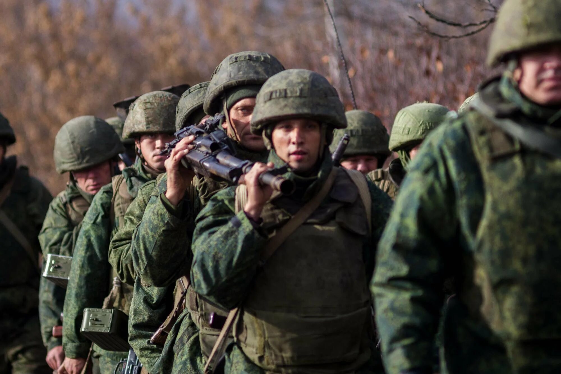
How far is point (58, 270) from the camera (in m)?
15.47
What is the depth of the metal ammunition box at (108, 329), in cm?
1374.2
